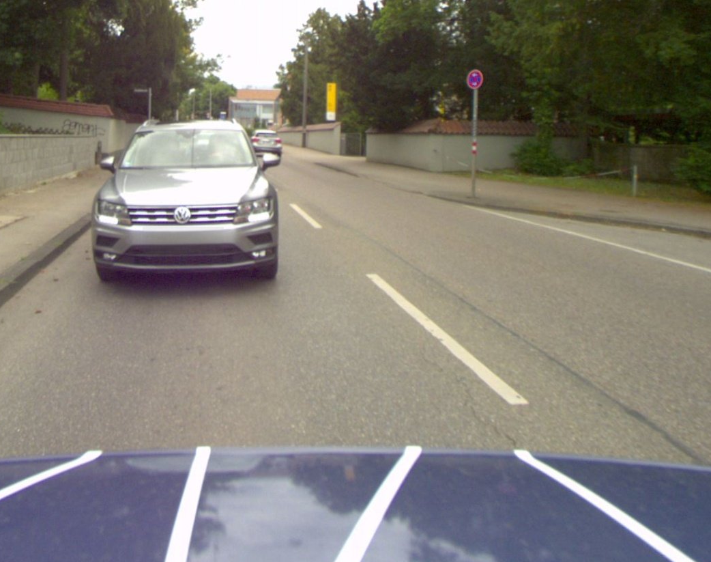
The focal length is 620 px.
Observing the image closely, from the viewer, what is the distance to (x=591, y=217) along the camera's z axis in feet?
44.6

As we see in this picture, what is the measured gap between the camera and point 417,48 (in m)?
25.9

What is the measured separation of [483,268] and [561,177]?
17.3m

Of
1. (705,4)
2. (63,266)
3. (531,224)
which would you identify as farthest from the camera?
(705,4)

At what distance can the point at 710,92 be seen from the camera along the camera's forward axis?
15.4m

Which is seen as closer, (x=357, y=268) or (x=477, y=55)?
(x=357, y=268)

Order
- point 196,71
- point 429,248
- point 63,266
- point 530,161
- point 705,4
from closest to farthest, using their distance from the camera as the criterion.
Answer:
point 63,266 → point 429,248 → point 705,4 → point 530,161 → point 196,71

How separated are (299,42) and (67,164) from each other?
4835cm

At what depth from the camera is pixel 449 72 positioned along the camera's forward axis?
25762 mm

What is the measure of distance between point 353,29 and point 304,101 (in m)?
34.2

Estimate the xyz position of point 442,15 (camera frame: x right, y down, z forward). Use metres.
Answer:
(3.24, -10.02, 23.53)

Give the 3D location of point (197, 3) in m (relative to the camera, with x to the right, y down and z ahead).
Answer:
(-9.20, -16.24, 33.66)

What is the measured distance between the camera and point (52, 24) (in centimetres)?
1625

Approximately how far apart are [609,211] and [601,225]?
242 cm

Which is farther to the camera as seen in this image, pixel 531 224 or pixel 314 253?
pixel 531 224

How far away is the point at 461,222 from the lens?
12009 millimetres

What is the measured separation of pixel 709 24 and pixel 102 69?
20049 millimetres

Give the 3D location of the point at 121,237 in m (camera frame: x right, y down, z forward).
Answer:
(-2.19, -0.35, 5.53)

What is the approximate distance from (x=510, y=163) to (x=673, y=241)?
14040 millimetres

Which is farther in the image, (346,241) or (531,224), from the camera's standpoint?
(531,224)

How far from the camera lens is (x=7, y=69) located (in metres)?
17.3

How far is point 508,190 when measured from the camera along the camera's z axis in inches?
742

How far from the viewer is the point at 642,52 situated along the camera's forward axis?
15.8 meters
